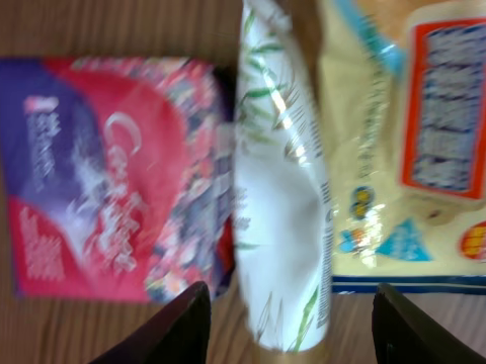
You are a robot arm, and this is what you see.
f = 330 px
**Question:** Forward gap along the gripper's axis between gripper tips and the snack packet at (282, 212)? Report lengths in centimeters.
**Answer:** around 6.6 cm

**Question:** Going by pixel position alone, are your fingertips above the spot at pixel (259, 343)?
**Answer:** yes

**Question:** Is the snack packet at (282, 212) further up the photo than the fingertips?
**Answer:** yes

